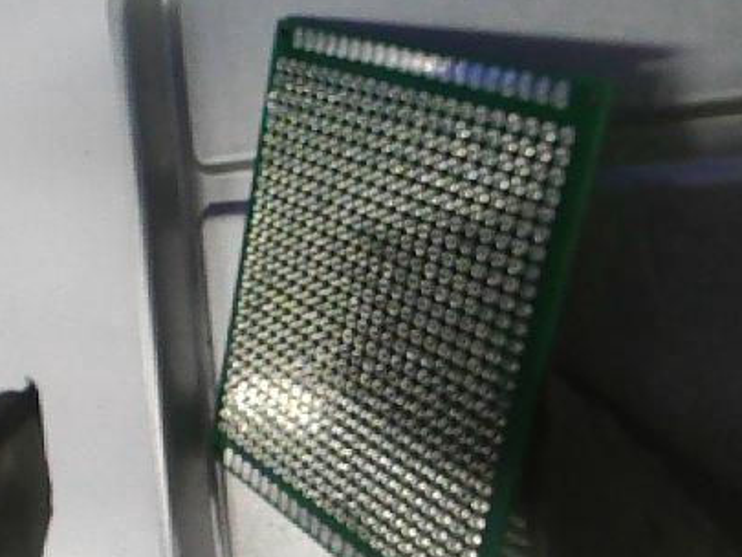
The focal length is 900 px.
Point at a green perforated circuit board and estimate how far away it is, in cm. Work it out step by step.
Position in the image: (422, 182)
Edge pixels: (328, 546), (446, 53)
Size in the image = √((446 - 328)² + (546 - 53)²) = 507 px
True size ≈ 7.8 cm
Distance from the camera = focal length × true size / size in the image = 900 × 7.8 / 507 = 13.8 cm
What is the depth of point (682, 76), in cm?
11.3
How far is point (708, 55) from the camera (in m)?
0.111
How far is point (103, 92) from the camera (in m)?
0.186
